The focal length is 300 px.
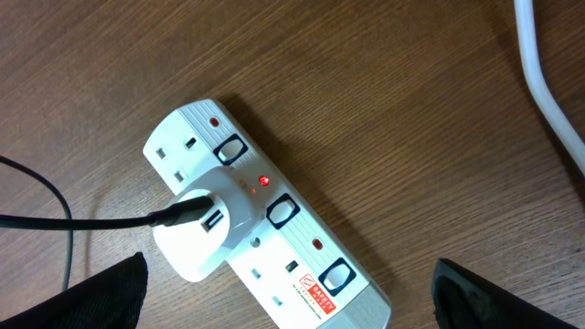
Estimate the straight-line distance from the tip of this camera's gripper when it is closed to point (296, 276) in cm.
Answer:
10.4

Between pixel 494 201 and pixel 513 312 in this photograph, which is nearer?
pixel 513 312

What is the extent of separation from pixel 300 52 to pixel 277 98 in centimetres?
3.6

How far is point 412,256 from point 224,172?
13.4 cm

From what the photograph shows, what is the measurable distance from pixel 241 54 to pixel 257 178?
0.096 metres

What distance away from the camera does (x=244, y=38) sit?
22.2 centimetres

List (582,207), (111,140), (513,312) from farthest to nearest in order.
(111,140)
(582,207)
(513,312)

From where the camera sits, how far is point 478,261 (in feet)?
0.611

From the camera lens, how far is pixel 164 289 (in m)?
0.244

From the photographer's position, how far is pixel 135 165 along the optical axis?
0.815 ft

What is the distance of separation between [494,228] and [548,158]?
0.052m

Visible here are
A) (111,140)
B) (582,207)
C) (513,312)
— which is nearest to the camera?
(513,312)

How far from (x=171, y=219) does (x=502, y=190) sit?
19.3 centimetres

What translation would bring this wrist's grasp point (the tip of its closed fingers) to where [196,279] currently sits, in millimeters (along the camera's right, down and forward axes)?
(-56, 35, 84)

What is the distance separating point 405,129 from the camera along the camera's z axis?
0.195m

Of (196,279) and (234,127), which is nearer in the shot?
(196,279)

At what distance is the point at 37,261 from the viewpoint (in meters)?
0.279

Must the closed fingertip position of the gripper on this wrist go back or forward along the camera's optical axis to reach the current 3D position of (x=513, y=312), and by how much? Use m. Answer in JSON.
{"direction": "back", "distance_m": 0.033}

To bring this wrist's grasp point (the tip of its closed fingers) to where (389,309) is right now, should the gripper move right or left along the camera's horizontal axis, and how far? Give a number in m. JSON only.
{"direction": "right", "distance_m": 0.064}

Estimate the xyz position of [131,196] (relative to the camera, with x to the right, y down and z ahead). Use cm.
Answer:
(-13.4, 2.8, 25.0)

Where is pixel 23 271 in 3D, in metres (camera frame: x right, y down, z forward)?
(-0.257, 0.104, 0.283)

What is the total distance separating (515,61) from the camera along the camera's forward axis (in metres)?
0.179

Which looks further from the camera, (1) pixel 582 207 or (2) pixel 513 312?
(1) pixel 582 207

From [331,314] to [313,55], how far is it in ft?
0.568

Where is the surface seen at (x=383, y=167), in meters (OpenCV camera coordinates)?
(0.063, 0.003, 0.199)

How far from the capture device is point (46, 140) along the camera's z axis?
272 mm

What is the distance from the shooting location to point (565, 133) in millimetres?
171
